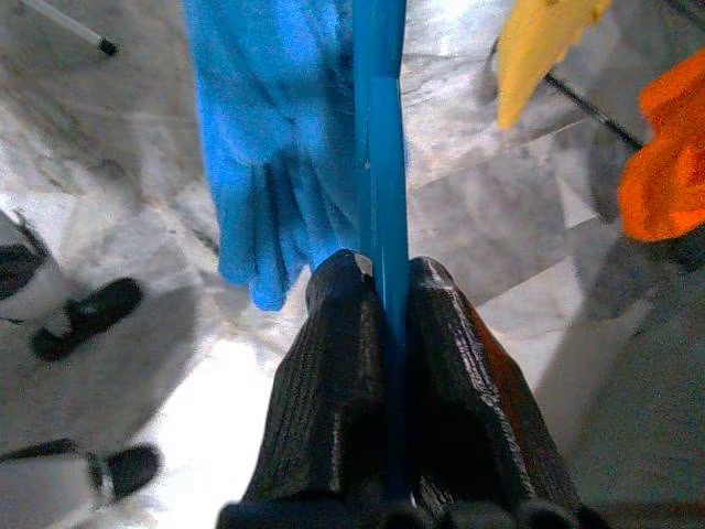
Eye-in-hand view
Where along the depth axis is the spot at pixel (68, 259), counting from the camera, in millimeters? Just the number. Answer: 783
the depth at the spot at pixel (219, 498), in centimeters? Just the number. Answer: 70.4
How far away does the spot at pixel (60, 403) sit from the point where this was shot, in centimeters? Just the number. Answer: 70.7
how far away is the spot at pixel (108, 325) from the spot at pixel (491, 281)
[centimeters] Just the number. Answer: 73.3
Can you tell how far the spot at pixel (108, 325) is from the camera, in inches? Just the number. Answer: 29.3
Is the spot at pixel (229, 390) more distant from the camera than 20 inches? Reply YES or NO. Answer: YES
